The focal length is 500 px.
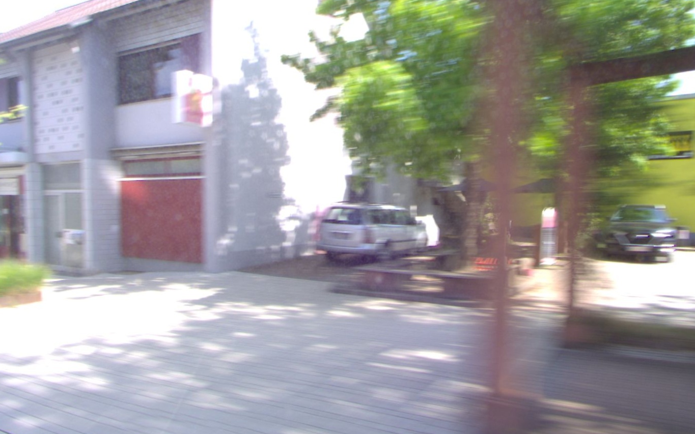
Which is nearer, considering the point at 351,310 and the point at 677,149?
the point at 677,149

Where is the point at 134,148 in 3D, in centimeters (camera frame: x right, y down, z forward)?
(-521, -161, 1247)

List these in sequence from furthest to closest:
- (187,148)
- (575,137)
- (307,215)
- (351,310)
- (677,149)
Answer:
(307,215)
(187,148)
(351,310)
(575,137)
(677,149)

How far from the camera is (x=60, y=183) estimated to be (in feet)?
45.6

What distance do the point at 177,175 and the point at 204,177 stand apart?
1.20 meters

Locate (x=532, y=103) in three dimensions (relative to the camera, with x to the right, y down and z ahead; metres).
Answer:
(2.03, -1.19, 5.43)

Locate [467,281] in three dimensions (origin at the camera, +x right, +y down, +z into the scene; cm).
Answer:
(223, 115, 919)

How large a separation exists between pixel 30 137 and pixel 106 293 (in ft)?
25.0

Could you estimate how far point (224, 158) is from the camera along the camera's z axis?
12.0m

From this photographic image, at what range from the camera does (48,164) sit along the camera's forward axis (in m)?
14.2

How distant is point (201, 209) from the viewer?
11369 millimetres

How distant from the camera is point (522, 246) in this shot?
5363 millimetres

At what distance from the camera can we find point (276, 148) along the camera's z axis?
13667 mm

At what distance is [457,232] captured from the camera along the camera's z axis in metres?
19.9

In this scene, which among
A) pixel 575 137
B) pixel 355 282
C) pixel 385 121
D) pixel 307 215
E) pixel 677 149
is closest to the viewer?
pixel 677 149

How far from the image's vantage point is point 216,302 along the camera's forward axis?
27.4 ft

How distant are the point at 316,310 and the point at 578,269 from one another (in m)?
8.67

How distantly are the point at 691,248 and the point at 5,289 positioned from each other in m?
20.4

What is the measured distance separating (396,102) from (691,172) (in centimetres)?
1940

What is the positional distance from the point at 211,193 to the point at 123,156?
3.02 meters

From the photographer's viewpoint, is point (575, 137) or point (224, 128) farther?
point (224, 128)

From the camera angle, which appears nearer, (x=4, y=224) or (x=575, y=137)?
(x=575, y=137)

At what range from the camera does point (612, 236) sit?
14.8 meters
